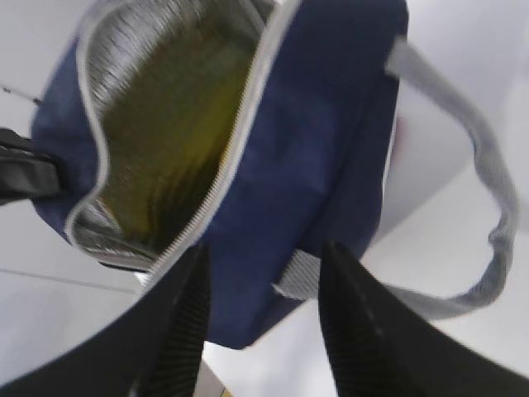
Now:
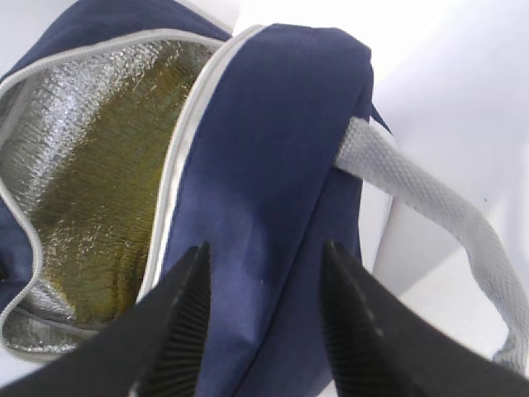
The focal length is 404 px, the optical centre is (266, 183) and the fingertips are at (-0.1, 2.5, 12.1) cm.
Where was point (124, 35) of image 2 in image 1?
out of view
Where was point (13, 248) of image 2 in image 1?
[81, 159]
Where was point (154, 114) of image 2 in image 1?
[195, 60]
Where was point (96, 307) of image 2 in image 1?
[135, 228]
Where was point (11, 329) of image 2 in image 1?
[77, 234]
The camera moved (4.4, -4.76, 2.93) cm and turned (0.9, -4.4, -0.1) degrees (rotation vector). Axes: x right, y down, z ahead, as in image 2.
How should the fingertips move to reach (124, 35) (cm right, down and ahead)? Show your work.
Same point in image 1: out of view, so can't triangulate
Depth ≈ 19.7 cm
Right of the camera = (x − centre x) × depth ÷ focal length = (124 − 266) × 19.7 ÷ 404 = -6.9 cm
Down from the camera = (y − centre y) × depth ÷ focal length = (35 − 183) × 19.7 ÷ 404 = -7.2 cm
From the fingertips = (right, down, depth) − fingertips = (-6.9, -7.2, 19.7) − (-0.1, 2.5, 12.1) = (-6.8, -9.7, 7.6) cm
Is that point where the fingertips would close? no
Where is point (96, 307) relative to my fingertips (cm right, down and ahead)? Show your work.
Same point in image 1: (135, 228)
Lens distortion: small
With the camera's turn undone = (135, 228) rotated by (-0.9, 4.4, 0.1) degrees = (168, 233)
Shift in y = 233 − 307 = -74 px
Pixels from centre = 233 − 183 = 50 px
Depth = (focal length × move down − pixels from centre × move ahead) ÷ shift = (404 × (-4.76) − 50 × 2.93) ÷ (-74) = (-1923.04 − 146.5) ÷ (-74) = -2069.54 ÷ (-74) = 28.0 cm
Right of the camera = (x − centre x) × depth ÷ focal length = (96 − 266) × 28.0 ÷ 404 = -11.8 cm
Down from the camera = (y − centre y) × depth ÷ focal length = (307 − 183) × 28.0 ÷ 404 = 8.6 cm
From the fingertips = (right, down, depth) − fingertips = (-11.8, 8.6, 28.0) − (-0.1, 2.5, 12.1) = (-11.7, 6.1, 15.9) cm
Is that point where the fingertips would close? no
